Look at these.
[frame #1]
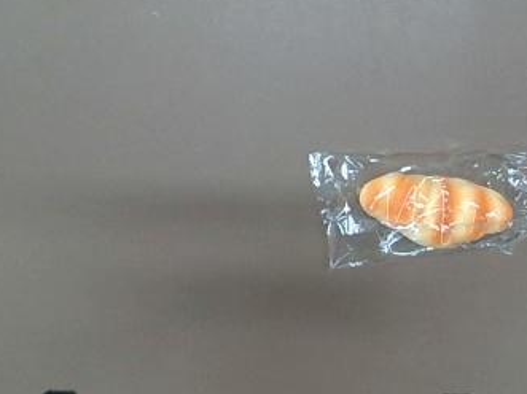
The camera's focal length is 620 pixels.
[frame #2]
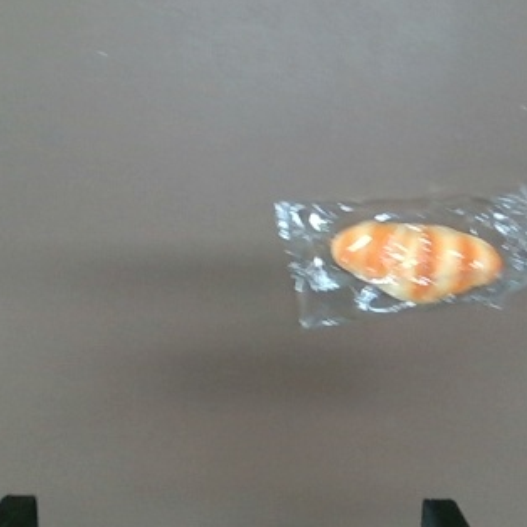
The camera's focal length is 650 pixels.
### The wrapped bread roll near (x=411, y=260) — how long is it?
It measures roughly 13.3cm.

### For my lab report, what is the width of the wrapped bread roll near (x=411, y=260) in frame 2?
6.2cm or so.

